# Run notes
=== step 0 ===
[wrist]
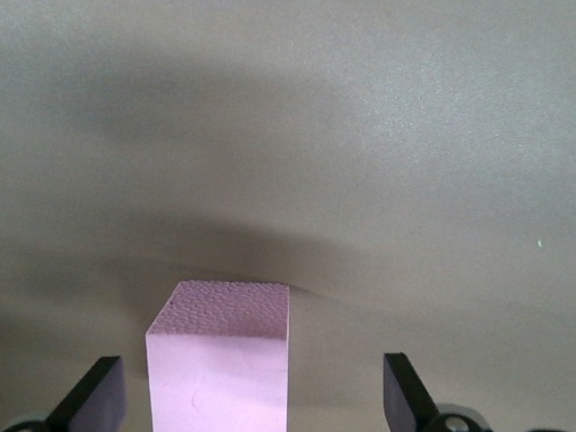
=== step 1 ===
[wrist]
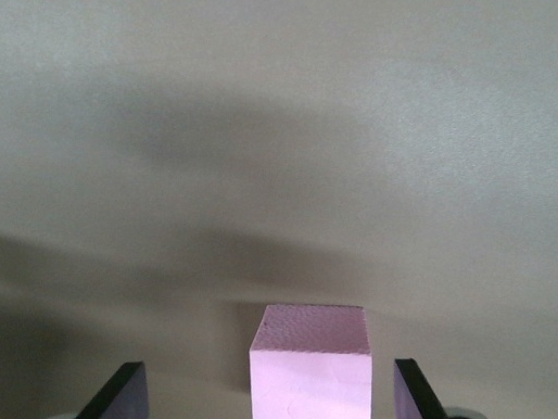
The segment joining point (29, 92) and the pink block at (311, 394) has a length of 9.2 in.
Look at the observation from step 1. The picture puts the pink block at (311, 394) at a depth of 8.1 in.
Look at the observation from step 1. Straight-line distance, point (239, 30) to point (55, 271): 7.4 in.
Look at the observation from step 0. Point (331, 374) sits 10.0 in from the camera.
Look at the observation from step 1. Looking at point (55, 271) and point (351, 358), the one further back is point (55, 271).
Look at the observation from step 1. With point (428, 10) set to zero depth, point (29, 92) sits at 1.4 in.
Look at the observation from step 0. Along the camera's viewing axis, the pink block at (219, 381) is 7.5 in out.
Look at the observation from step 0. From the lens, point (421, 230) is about 9.1 in away.
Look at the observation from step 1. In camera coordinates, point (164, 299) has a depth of 10.6 in.
